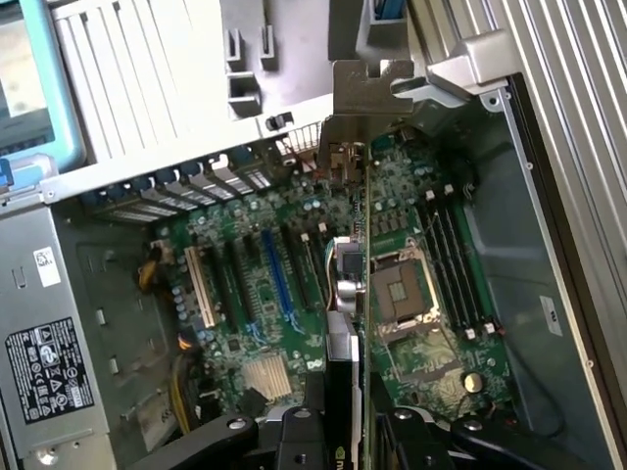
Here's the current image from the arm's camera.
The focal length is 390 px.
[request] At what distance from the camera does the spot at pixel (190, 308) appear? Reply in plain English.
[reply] Along the camera's viewing axis, the spot at pixel (190, 308) is 41.1 cm out.
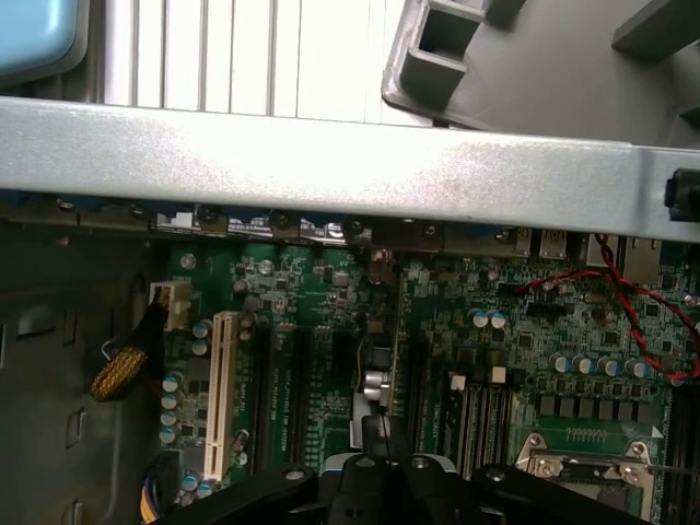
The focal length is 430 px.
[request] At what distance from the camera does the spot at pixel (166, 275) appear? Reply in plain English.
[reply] Along the camera's viewing axis, the spot at pixel (166, 275) is 23.3 cm out.
